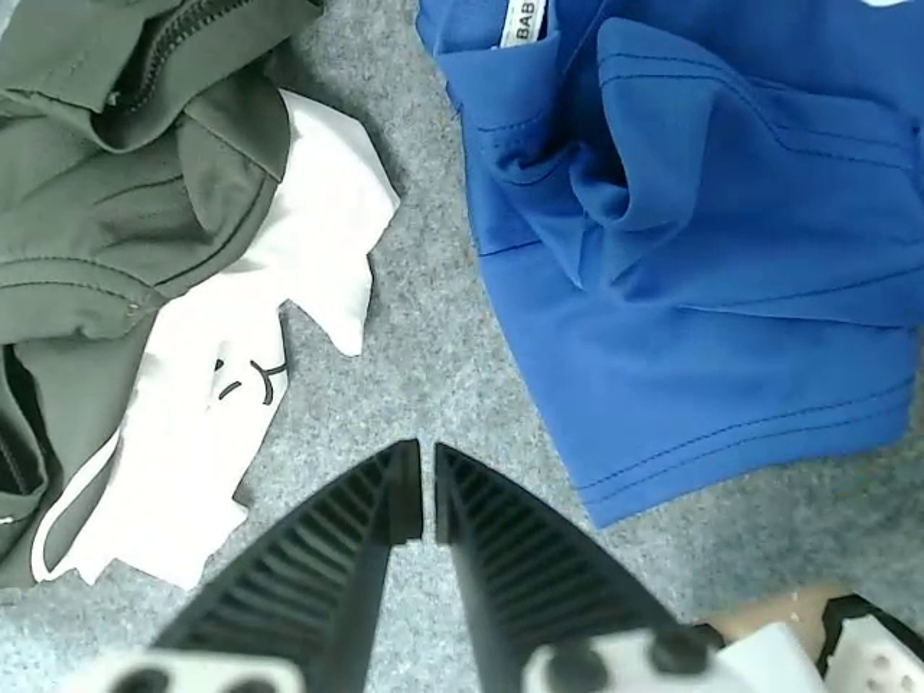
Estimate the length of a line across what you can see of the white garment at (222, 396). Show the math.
Actual span: about 18.2 cm
Endpoints: (128, 563), (369, 139)
Span in the image = sqrt((369 - 128)^2 + (563 - 139)^2) = 488 px
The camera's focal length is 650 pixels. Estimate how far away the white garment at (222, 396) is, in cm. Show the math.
Distance from the camera = focal length * actual span / span in the image = 650 * 18.2 / 488 = 24.2 cm
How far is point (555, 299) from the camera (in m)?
0.220
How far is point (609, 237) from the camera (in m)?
0.174
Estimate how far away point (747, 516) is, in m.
0.228
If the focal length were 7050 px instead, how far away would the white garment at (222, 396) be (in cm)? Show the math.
Distance from the camera = focal length * actual span / span in the image = 7050 * 18.2 / 488 = 262.9 cm
